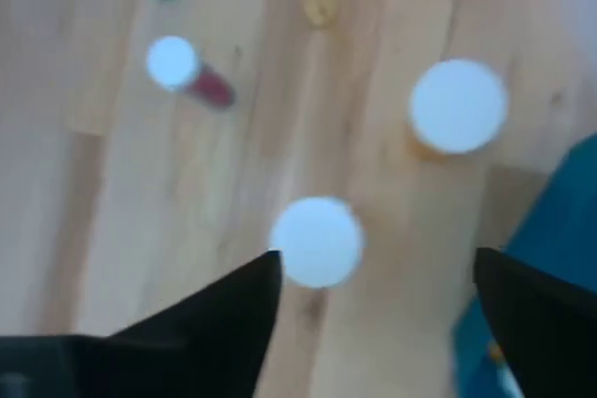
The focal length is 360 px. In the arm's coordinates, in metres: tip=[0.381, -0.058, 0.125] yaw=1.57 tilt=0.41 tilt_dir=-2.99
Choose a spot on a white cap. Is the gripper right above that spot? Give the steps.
White cap: pixel (316, 240)
Where the gripper would land: (371, 241)
Error right in the image: about -0.027 m
Error up in the image: about 0.004 m
Image right, in the arm's axes = (cos(yaw), sin(yaw)) = (cos(1.57), sin(1.57)) = (0.001, 1.000)
Image up, in the arm's axes = (-sin(yaw), cos(yaw)) = (-1.000, 0.001)
Move = error right * image right + error up * image up = -0.027 * (0.001, 1.000) + 0.004 * (-1.000, 0.001) = (-0.004, -0.027) m
Target = tip + move = (0.381, -0.058) + (-0.004, -0.027) = (0.377, -0.085) m
Distance to move = sqrt((-0.004)^2 + (-0.027)^2) = 0.027 m
Lined up (within 0.02 m)? 0.027 >= 0.02, so no
